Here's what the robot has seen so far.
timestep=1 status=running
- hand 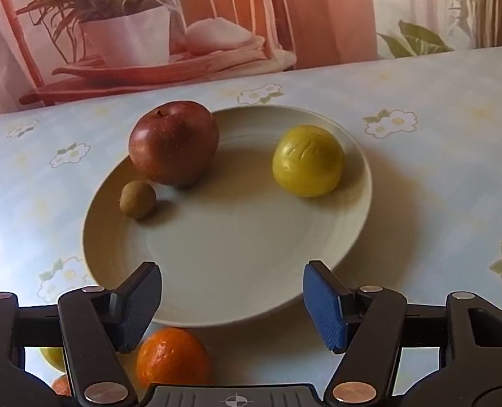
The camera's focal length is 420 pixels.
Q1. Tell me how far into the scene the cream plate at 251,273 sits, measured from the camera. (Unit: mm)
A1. 255 mm

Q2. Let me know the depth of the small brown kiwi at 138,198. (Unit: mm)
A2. 300 mm

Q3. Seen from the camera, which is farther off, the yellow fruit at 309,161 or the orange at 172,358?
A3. The yellow fruit

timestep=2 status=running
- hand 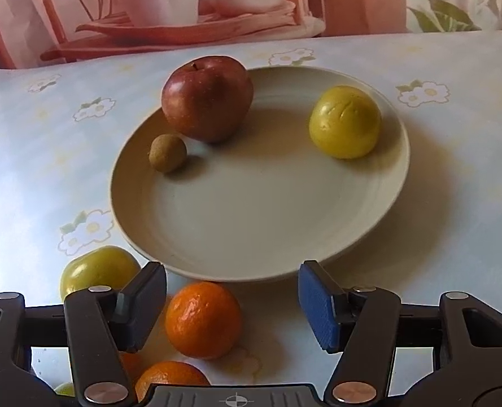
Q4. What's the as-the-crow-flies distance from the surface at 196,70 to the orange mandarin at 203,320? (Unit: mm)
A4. 178 mm

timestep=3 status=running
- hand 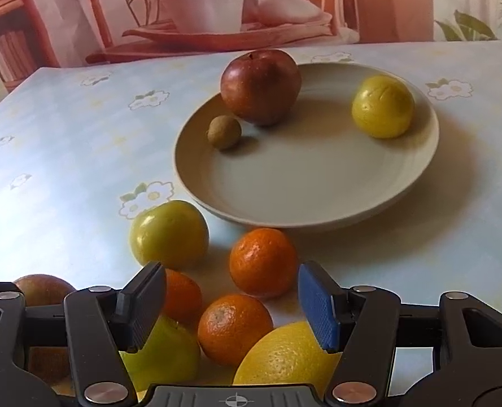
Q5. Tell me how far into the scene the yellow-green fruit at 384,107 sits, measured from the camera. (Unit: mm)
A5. 286 mm

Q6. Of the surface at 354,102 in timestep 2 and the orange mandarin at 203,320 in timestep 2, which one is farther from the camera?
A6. The surface at 354,102 in timestep 2

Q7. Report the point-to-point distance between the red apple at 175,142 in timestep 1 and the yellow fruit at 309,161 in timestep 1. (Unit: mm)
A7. 93 mm

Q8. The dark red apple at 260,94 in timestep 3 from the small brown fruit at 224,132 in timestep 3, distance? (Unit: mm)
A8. 42 mm

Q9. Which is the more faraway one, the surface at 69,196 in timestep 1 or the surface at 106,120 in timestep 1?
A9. The surface at 106,120 in timestep 1

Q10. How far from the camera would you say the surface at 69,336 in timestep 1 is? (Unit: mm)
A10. 73 mm

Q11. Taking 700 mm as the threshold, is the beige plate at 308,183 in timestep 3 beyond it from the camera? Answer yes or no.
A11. No

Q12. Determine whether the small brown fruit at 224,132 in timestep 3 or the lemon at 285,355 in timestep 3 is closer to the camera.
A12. The lemon

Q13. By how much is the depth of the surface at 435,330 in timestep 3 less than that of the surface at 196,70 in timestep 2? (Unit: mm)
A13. 200 mm

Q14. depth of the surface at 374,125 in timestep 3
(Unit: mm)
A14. 296 mm

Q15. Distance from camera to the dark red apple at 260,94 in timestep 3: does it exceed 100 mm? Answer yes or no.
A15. Yes

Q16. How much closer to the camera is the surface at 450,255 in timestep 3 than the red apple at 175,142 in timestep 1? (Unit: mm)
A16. 54 mm

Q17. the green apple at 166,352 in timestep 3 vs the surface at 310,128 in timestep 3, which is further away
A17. The surface at 310,128 in timestep 3

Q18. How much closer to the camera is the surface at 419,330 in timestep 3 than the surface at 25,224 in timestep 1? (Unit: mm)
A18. 253 mm

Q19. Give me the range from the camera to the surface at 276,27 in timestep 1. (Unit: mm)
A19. 511 mm

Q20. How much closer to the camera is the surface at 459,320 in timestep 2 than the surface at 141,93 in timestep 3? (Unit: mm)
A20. 383 mm

